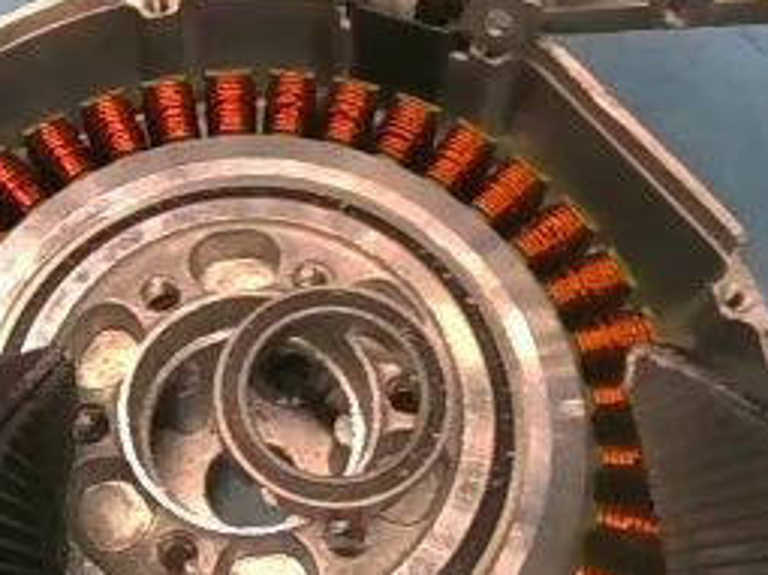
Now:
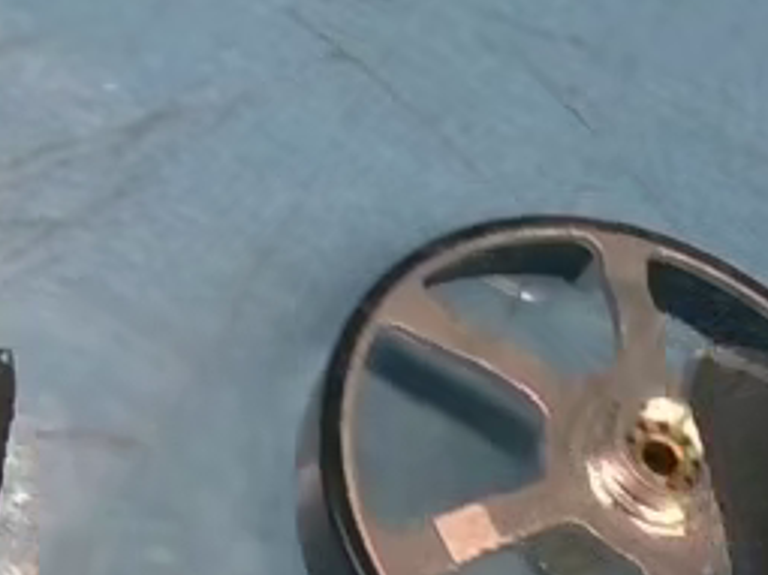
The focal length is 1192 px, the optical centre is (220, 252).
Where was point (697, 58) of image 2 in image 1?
out of view
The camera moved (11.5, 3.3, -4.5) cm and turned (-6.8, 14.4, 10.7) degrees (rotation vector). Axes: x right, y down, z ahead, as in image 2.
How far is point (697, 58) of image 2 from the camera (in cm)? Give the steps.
In image 1: out of view, so can't triangulate
Depth ≈ 23.0 cm
